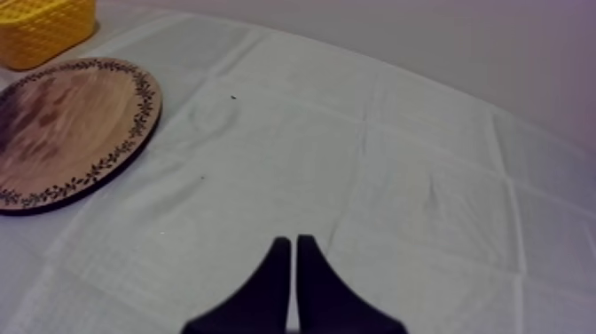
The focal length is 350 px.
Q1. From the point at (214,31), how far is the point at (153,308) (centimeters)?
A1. I'd say 46.2cm.

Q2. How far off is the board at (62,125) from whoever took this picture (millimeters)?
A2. The depth is 320mm.

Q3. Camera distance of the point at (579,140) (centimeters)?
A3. Close to 56.9cm.

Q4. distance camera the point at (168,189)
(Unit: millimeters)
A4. The camera is 305mm from the point at (168,189).

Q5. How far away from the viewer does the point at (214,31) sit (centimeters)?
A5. Looks like 53.9cm.

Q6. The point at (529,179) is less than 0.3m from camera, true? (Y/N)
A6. N

